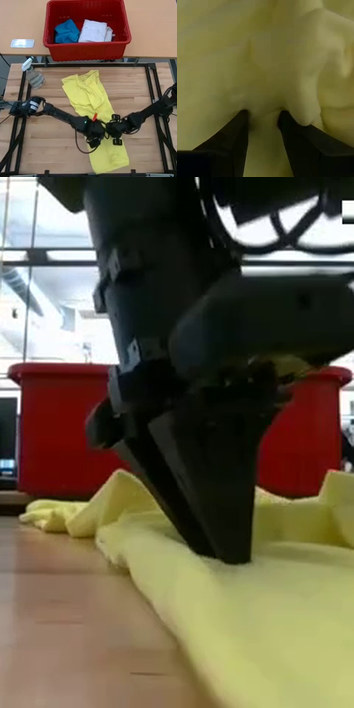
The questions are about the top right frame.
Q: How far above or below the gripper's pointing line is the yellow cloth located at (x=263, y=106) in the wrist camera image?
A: 0.8 cm up
